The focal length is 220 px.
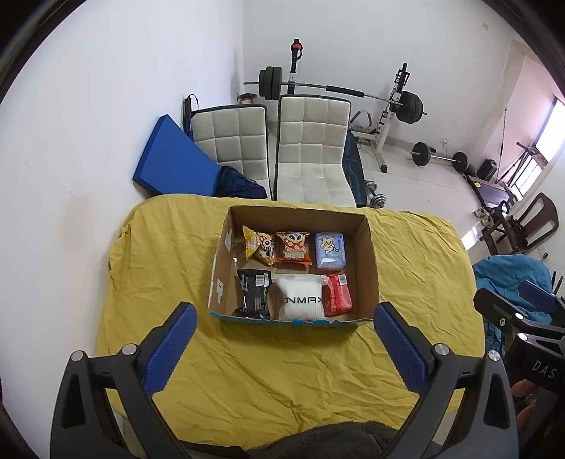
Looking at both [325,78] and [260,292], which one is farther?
[325,78]

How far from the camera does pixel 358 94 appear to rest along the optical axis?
148.0cm

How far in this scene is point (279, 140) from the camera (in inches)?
44.00

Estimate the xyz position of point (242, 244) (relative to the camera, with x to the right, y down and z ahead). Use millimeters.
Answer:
(-106, 14, 557)

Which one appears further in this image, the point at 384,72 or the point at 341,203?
the point at 384,72

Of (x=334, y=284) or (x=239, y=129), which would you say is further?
(x=239, y=129)

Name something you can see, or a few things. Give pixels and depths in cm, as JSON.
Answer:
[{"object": "white bag", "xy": [304, 297], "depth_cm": 43.9}, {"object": "orange packet", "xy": [293, 247], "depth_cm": 51.1}, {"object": "pale blue pack", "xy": [330, 249], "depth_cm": 52.4}, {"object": "blue mat", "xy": [170, 159], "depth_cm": 68.3}, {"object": "black packet", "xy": [253, 293], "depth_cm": 47.0}, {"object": "yellow packet", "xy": [258, 245], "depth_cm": 50.5}]

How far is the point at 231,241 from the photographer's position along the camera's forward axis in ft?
1.729

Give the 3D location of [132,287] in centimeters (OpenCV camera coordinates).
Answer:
(-39.9, 12.7, 46.4)

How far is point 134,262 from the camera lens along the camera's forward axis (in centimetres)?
48.9

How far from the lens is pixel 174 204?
618mm

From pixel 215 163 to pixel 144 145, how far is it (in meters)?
0.412

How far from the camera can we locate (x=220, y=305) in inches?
17.21

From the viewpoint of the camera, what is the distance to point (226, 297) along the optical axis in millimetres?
485

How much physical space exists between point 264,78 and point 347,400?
193.0 centimetres

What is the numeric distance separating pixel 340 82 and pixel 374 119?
1.841ft

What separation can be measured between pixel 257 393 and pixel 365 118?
2.412 meters

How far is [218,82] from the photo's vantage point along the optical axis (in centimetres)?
112.4
